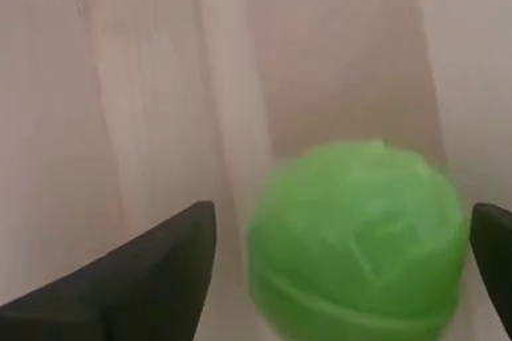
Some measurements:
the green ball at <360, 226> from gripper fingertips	0.022 metres
